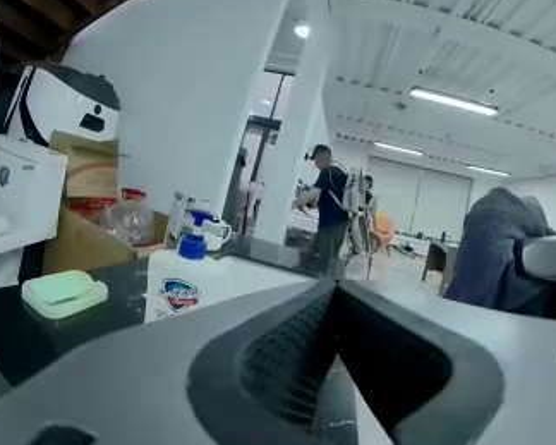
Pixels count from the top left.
Does the camera see point <294, 131> at a greater distance than the cloth at pixel <491, 251>? Yes
So which is further, point <398, 119> or point <326, 6>? Point <398, 119>
In this picture, how far from the camera is point <263, 131>? Around 5.75 meters
How far does the camera sit from point <515, 182>? Around 4.33 meters
What distance separates point <296, 232> from the camera? Around 2.70 meters
Can you tell how far point <472, 126> is from the camera? Around 3.54 meters
